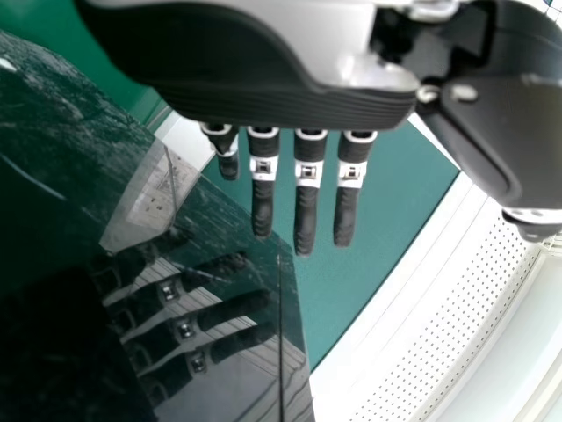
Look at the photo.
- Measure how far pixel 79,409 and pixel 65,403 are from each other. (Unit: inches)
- Around 0.1 in, point to point.
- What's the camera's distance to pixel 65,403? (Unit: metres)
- About 0.050 m from the camera.
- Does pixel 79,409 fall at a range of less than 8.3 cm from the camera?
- yep
